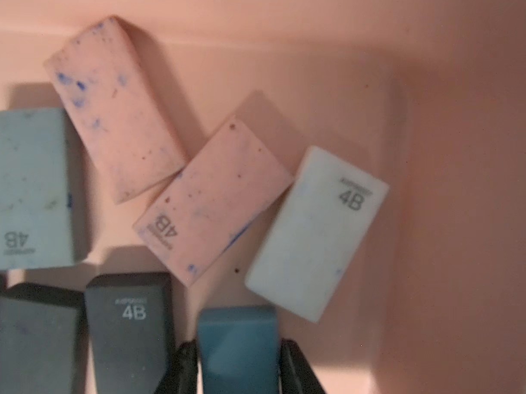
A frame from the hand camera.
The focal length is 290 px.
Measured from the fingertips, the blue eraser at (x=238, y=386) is 10 millimeters away.
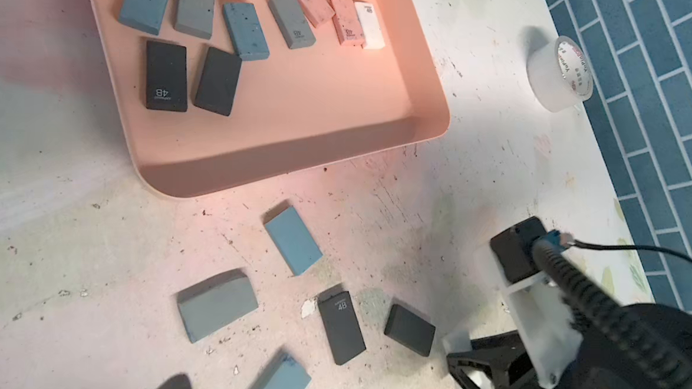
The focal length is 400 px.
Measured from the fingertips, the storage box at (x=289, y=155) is 248 millimeters away.
